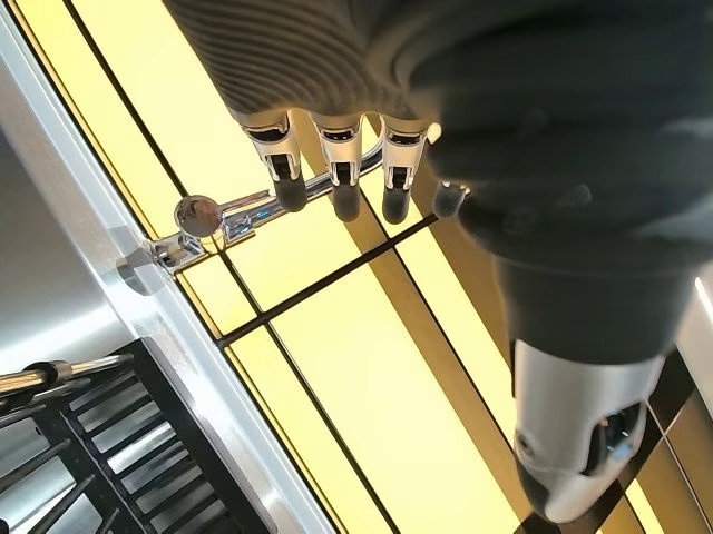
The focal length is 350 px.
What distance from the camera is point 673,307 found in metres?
0.052

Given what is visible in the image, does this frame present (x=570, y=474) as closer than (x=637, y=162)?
No

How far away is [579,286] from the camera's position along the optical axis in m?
0.055

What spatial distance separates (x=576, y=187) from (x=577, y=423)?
4.7 cm

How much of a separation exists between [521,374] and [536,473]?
2.8cm

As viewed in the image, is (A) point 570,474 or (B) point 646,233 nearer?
(B) point 646,233

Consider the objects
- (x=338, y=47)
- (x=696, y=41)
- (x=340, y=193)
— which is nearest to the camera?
(x=696, y=41)

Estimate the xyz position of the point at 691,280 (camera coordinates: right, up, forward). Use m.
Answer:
(0.048, 0.001, 0.051)

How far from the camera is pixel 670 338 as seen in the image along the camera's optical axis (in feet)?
0.193

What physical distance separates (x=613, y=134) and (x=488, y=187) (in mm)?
20

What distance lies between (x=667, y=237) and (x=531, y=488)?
70mm

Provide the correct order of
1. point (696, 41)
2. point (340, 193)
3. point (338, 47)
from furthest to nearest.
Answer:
point (340, 193)
point (338, 47)
point (696, 41)

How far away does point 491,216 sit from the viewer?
0.063 meters

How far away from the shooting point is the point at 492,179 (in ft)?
0.193

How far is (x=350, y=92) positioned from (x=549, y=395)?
7.1 centimetres

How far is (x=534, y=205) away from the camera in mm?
56

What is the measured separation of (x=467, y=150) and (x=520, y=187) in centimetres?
1.1

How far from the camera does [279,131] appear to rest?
0.386 feet

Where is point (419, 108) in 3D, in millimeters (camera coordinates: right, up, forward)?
(10, 32, 62)

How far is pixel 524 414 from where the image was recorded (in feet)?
0.249

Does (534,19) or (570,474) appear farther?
(570,474)

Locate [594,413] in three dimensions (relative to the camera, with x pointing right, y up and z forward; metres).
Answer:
(0.043, -0.024, 0.066)

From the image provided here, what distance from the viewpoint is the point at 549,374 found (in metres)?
0.067
